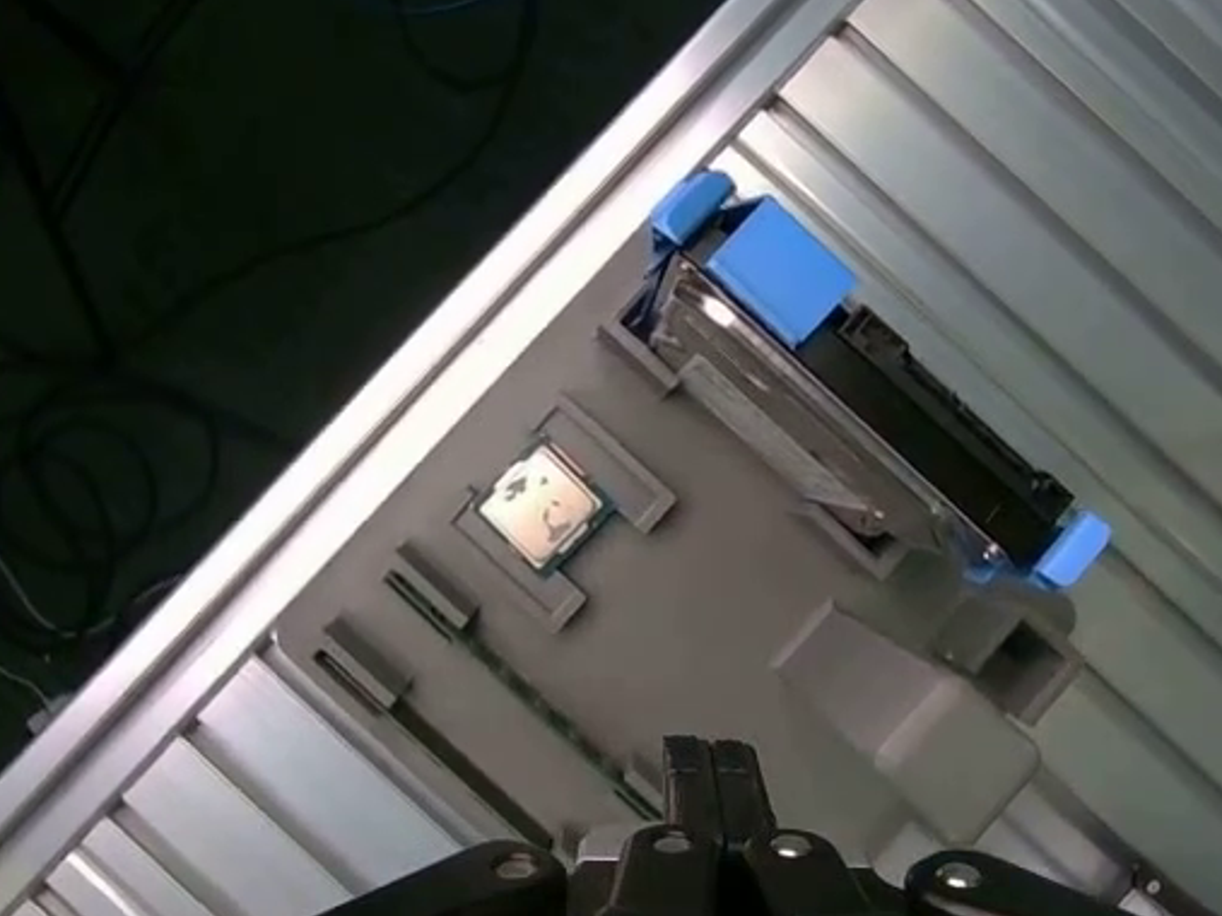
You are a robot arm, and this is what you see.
Width-wise, the square processor chip seen at <541, 507> comes in at 3.4 cm.
